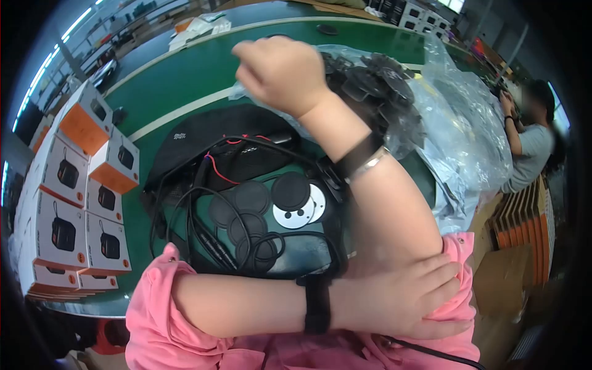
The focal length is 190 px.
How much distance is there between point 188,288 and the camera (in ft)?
0.482

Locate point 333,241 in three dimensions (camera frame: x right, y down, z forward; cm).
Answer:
(6.4, 7.7, 26.6)

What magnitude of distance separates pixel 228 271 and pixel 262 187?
0.142 meters

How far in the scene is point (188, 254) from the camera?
24.2 centimetres

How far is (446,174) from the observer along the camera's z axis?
0.291m

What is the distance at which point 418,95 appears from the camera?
1.009ft

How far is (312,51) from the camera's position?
0.522ft

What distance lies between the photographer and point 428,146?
0.313m

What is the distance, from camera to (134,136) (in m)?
0.326

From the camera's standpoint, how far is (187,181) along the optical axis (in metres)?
0.294

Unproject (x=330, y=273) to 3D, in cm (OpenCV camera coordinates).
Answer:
(6.2, 12.6, 25.8)

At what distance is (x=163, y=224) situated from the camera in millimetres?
278

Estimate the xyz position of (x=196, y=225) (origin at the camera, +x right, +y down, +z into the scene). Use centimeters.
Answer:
(-14.2, 5.6, 26.4)

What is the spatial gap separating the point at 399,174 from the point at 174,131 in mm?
357
